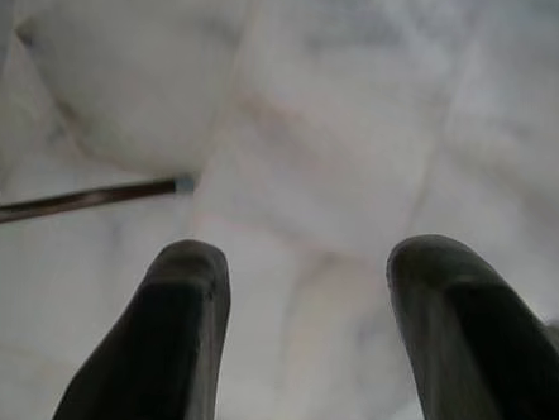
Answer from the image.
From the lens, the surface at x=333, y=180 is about 64.2 cm away.
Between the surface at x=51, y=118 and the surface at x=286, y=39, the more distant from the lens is the surface at x=51, y=118.
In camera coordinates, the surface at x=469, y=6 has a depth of 61.5 cm.
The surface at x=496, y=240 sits 61.0 cm from the camera.
